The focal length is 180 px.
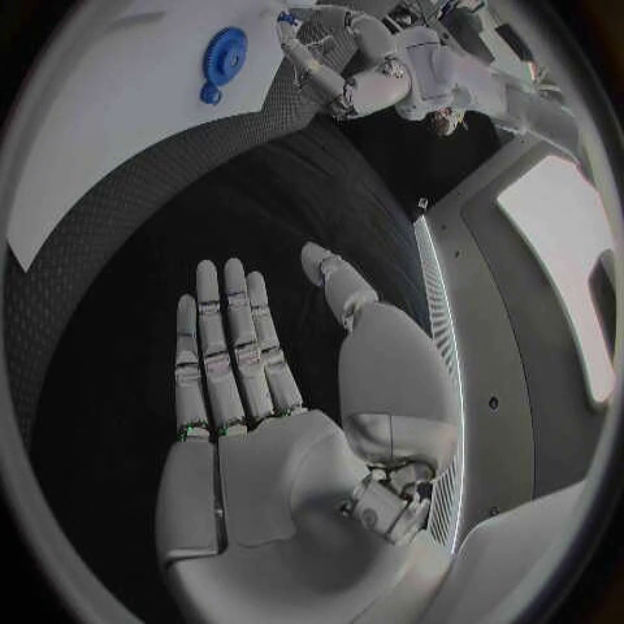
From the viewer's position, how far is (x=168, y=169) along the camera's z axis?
0.15 meters

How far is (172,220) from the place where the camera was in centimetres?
18.7

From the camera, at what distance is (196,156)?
18.8 cm

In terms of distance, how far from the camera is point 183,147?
152 mm

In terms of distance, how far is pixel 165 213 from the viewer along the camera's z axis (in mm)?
181

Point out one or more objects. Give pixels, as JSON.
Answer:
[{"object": "blue gear", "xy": [222, 59]}]
